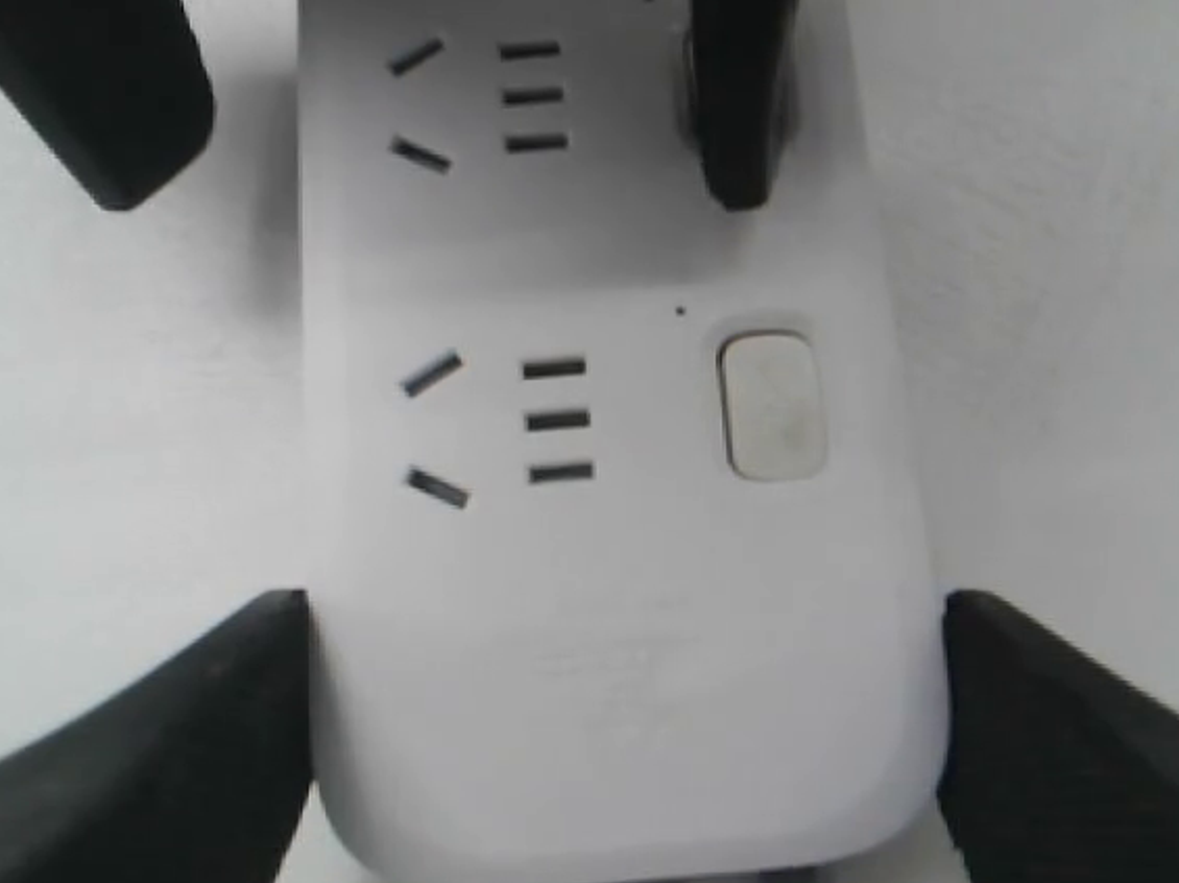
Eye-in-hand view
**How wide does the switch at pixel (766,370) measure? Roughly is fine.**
Approx. 1 cm.

